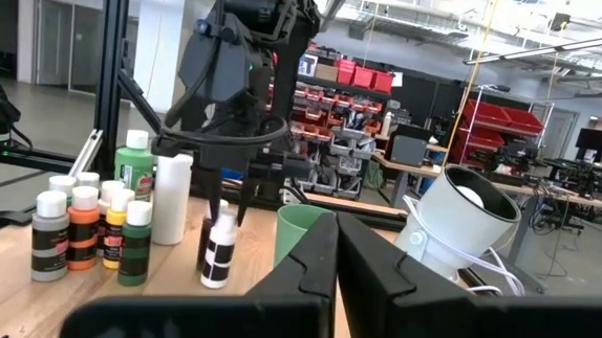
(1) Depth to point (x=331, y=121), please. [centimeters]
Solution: 230.3 cm from the camera.
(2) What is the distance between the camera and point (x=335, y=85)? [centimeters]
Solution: It's about 219.3 cm away.
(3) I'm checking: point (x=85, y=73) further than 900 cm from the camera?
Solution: no
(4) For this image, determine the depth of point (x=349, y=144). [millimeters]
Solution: Depth: 2277 mm.
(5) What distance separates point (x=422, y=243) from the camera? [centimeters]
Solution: Looks like 44.1 cm.
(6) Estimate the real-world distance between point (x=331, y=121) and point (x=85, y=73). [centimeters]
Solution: My estimate is 415.1 cm.
